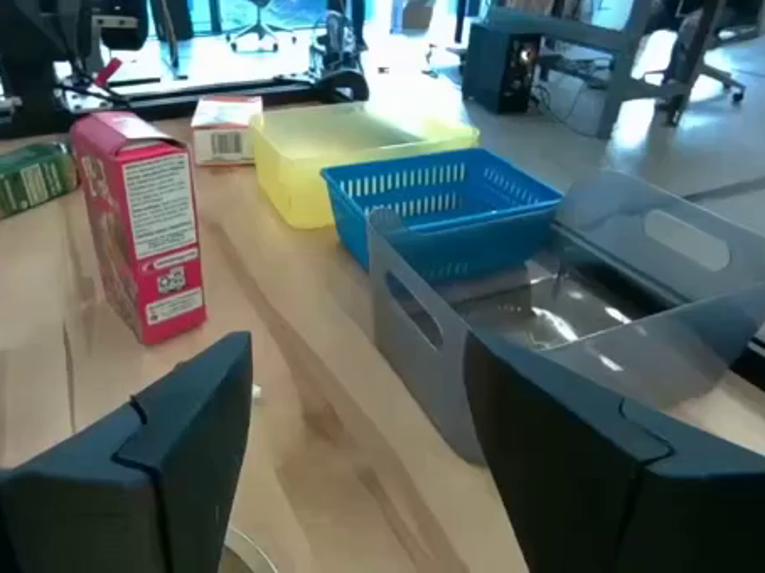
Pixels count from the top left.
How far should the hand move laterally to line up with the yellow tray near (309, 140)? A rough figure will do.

Left by 2 cm.

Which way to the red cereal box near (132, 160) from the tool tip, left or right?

Left.

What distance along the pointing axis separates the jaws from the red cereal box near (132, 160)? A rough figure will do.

18 cm.

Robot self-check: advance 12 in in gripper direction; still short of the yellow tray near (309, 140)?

Yes.

